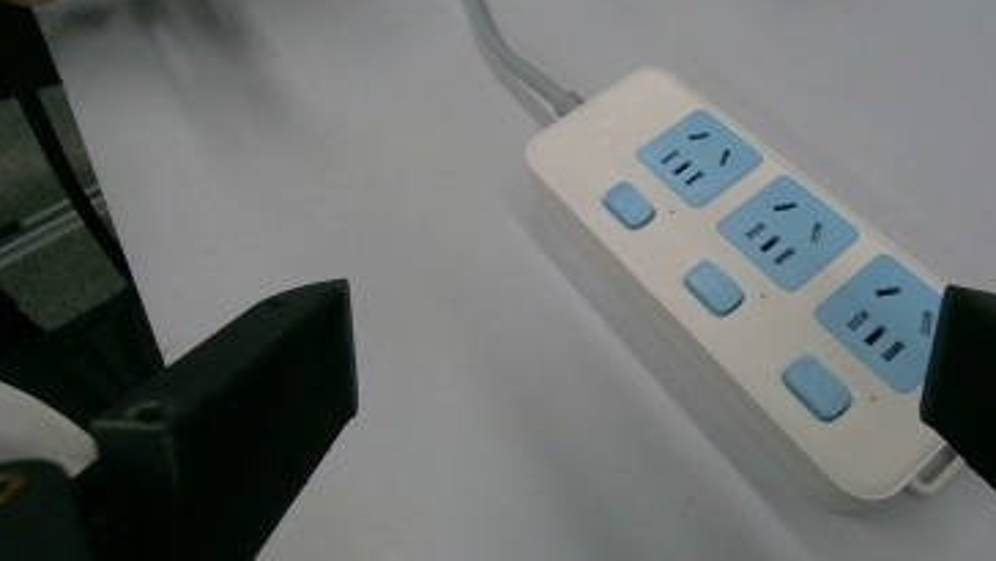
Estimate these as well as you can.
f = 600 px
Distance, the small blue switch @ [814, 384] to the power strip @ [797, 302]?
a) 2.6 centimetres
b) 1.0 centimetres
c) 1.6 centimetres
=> a
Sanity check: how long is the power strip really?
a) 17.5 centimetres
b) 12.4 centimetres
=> a
